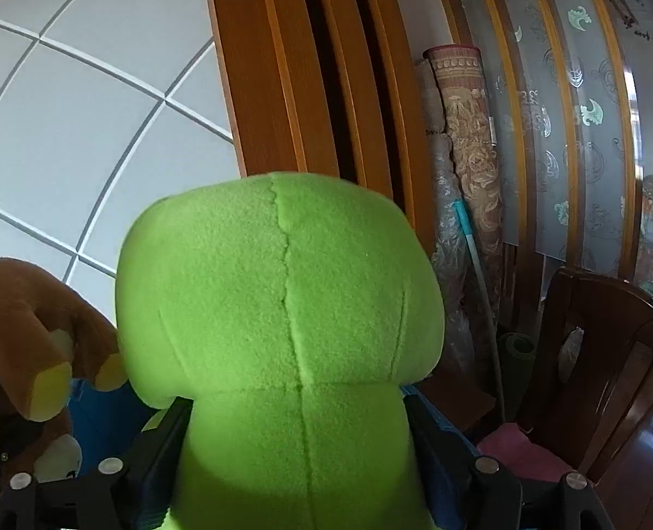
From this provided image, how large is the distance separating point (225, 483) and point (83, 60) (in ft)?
2.977

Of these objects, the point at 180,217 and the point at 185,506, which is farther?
the point at 180,217

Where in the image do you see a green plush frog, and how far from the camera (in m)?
(286, 378), 0.089 m

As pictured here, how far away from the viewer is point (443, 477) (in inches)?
2.90

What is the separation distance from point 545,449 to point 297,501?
1008 mm

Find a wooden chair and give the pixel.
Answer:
(614,367)

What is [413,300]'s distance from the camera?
114 mm

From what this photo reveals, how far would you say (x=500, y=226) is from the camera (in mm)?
1024

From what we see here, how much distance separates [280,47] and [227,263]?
2.370 feet

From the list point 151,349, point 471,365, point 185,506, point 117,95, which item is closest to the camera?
point 185,506

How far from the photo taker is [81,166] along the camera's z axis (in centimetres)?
60.3

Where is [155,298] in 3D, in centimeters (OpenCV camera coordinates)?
(-5.4, 0.9, 9.7)

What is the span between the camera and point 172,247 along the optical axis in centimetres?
10.3

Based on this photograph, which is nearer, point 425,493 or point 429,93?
point 425,493

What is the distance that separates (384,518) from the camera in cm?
7.3

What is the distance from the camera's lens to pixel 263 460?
76 mm

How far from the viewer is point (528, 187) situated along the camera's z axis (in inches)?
41.00

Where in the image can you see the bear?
(18, 345)

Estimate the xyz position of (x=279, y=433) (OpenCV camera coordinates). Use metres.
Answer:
(-0.012, 0.044, 0.081)

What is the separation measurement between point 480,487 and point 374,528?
3.1 cm
